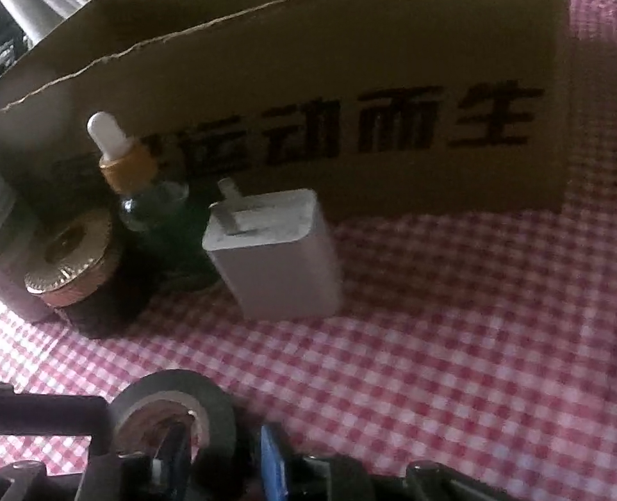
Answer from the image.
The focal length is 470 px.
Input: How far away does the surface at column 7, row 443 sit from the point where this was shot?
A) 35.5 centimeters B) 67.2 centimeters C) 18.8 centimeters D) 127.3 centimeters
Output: C
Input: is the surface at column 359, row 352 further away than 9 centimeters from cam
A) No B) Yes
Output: B
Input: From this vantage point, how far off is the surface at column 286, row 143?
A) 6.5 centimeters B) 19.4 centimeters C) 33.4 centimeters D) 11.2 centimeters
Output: B
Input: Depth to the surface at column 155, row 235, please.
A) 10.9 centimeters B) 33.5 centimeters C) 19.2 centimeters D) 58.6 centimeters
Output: C
